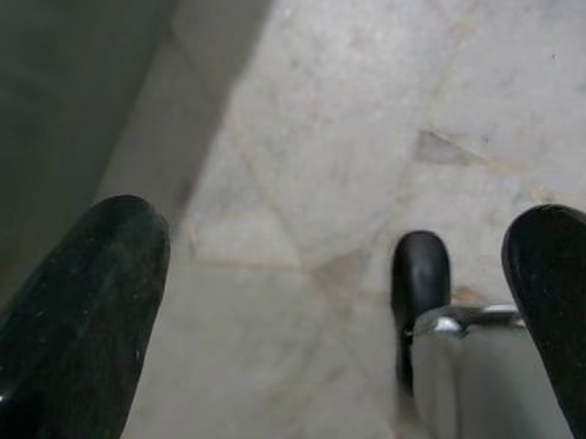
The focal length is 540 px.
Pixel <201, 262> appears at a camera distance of 67.7 cm.
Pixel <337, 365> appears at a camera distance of 66.3 cm.
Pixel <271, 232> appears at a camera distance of 66.2 cm.
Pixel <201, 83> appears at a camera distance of 66.2 cm.
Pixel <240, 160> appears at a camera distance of 66.2 cm.
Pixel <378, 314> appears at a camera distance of 65.1 cm.
